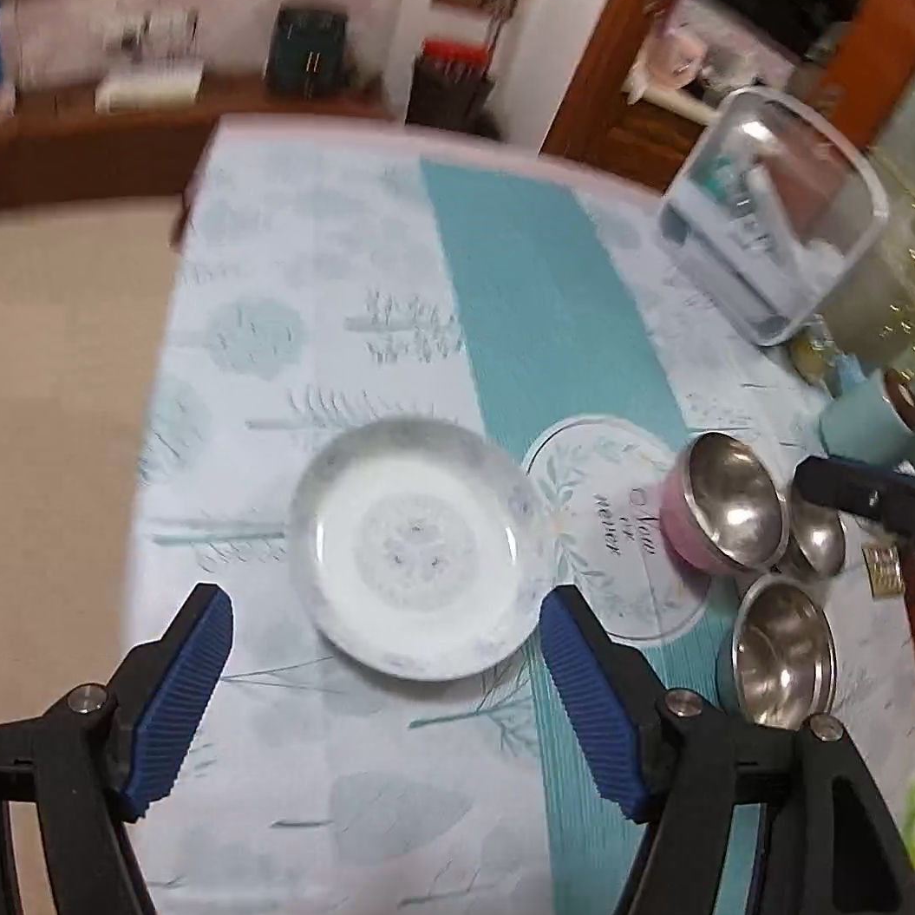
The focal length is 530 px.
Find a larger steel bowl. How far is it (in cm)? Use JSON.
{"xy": [783, 663], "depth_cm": 35.0}
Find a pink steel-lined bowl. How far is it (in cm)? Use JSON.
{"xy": [727, 503], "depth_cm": 38.4}
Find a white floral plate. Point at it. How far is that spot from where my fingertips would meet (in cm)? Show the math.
Where the fingertips would meet: pixel (379, 596), depth ≈ 13.1 cm
White floral plate: pixel (416, 548), depth ≈ 35.2 cm
Forward = object depth - fingertip depth = 35.2 - 13.1 = 22.1 cm
Right of the fingertips ≈ 2.4 cm
Down from the fingertips ≈ 2.6 cm
Straight-line distance = √(forward² + right² + down²) = √(22.1² + 2.4² + 2.6²) = 22.4 cm
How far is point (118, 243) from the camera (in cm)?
143.2
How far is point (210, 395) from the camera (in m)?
0.379
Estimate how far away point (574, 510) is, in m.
0.393
